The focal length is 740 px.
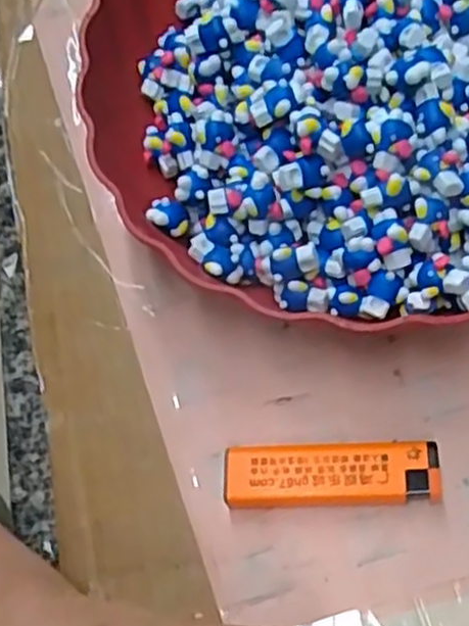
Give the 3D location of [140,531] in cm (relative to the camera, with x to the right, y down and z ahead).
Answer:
(-3.7, 8.5, 28.6)

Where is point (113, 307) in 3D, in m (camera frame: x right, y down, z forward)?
(-0.051, -0.001, 0.333)

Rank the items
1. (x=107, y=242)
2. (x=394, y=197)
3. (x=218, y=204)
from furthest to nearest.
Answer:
1. (x=107, y=242)
2. (x=218, y=204)
3. (x=394, y=197)

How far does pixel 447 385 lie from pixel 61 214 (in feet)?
0.63

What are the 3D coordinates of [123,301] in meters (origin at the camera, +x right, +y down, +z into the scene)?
(-0.047, -0.004, 0.335)

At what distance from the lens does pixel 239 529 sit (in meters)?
0.28

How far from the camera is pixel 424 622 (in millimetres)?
249

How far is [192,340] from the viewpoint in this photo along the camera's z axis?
320mm

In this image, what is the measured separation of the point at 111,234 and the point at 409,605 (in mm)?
208

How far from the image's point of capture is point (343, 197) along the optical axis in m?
0.30

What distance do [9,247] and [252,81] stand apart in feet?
0.45

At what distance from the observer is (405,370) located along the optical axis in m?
0.30

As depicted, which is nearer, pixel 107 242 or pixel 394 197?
pixel 394 197

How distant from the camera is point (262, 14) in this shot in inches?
13.32

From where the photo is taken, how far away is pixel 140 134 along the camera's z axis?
34.4 centimetres

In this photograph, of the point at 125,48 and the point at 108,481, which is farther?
the point at 125,48

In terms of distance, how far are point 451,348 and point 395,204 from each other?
64 millimetres

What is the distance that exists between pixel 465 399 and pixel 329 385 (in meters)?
0.06

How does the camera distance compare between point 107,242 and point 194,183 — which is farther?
point 107,242

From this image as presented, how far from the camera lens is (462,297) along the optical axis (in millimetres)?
275

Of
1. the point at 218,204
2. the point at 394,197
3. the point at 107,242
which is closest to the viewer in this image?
the point at 394,197

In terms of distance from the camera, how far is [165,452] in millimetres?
299

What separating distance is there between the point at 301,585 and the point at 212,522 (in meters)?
0.04
